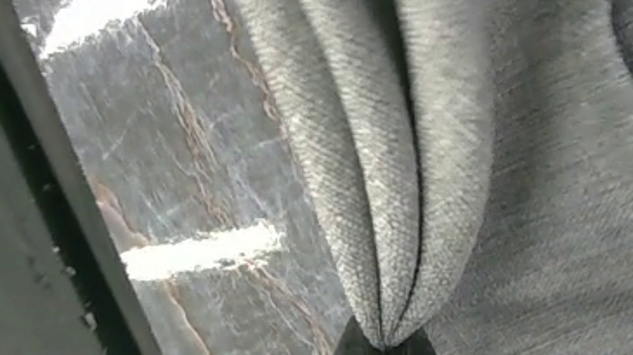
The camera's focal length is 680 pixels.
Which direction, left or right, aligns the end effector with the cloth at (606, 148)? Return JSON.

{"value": "right"}

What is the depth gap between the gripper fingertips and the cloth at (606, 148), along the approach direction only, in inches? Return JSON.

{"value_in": 0.8}

